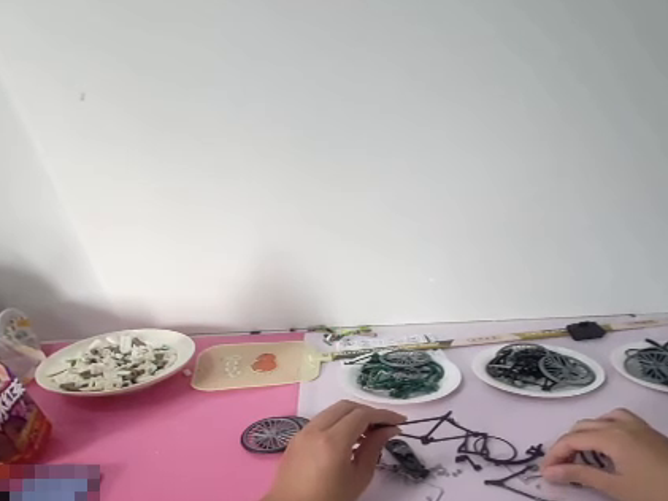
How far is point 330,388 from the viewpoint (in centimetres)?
57.3

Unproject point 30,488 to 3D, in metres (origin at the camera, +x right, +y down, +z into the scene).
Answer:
(-0.281, 0.280, 0.382)

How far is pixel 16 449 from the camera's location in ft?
1.435

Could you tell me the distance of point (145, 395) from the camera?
591 mm

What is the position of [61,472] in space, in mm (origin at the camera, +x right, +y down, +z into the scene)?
(-271, 283, 419)

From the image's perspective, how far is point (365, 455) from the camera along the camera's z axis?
0.359 metres

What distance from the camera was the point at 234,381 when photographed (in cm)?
61.8

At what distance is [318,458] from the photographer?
0.324 meters

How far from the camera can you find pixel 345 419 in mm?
350

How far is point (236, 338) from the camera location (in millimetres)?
747

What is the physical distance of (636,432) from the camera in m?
0.361
